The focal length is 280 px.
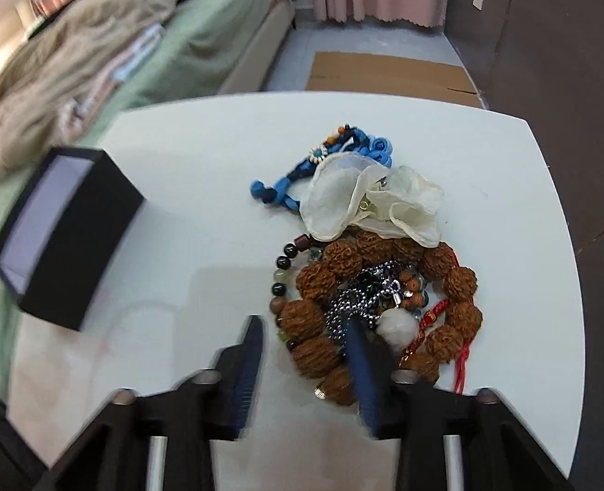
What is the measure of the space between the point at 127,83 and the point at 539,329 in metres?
0.552

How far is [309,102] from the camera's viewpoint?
0.222 meters

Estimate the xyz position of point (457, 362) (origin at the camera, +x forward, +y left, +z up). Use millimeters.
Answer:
(122, -80, -60)

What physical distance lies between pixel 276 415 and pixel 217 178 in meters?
0.160

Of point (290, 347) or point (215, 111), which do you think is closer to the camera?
point (290, 347)

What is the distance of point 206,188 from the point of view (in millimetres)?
194

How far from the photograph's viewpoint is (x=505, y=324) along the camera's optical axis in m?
0.125

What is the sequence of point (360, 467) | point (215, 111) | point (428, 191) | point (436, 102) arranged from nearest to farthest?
point (360, 467) < point (428, 191) < point (436, 102) < point (215, 111)

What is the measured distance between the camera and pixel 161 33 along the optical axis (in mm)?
408

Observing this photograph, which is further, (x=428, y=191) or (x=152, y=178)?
(x=152, y=178)

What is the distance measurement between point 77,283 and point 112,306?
31mm

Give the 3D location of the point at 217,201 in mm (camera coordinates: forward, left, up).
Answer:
(187, 58, 31)

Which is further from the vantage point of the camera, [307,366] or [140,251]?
[140,251]

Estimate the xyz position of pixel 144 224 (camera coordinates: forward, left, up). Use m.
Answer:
(0.188, 0.117, 0.016)

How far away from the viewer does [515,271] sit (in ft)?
0.447

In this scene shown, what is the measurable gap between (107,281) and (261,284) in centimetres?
12.0

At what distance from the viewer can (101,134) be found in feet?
0.901

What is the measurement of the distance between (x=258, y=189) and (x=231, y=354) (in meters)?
0.114

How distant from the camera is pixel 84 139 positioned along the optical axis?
0.271 meters

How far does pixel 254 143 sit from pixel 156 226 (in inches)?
3.81

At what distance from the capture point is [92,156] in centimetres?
15.5

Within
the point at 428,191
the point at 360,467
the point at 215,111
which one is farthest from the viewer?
the point at 215,111

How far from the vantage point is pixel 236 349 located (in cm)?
9.0
